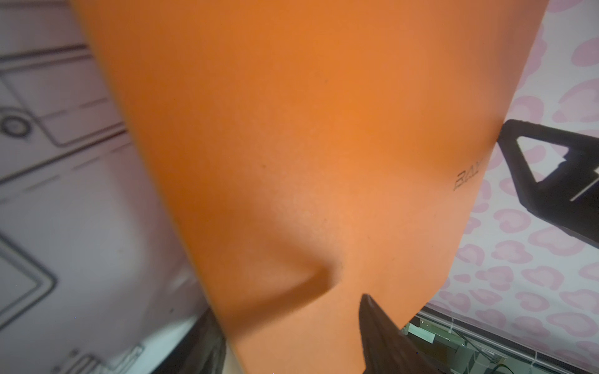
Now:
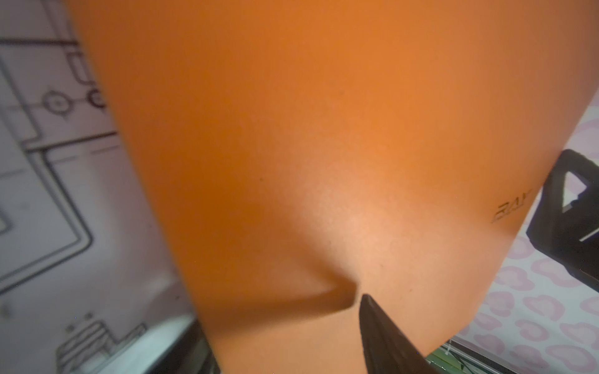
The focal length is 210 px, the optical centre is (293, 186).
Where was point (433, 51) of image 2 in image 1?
out of view
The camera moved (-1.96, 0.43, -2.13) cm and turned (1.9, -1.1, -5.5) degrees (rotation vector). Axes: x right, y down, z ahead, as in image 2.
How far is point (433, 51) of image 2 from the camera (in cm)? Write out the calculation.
Same point in image 1: out of view, so can't triangulate
Estimated depth ~ 6.2 cm
